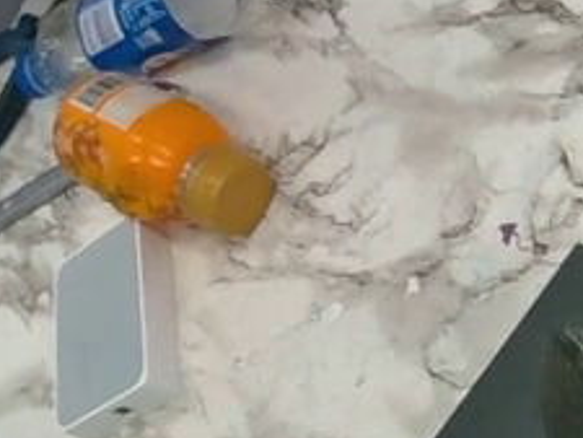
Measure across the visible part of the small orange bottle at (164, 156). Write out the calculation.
True size ≈ 6.3 cm
Edge pixels: (124, 210), (200, 108)
Apparent size = √((200 - 124)² + (210 - 108)²) = 127 px
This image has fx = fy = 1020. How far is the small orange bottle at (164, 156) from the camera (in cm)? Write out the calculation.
Distance = focal length · true size / apparent size = 1020 · 6.3 / 127 = 50.6 cm
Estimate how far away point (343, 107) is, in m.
0.486
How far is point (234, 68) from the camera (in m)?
0.561
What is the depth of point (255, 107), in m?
0.534
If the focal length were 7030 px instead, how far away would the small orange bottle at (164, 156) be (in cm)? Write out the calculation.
Distance = focal length · true size / apparent size = 7030 · 6.3 / 127 = 348.7 cm
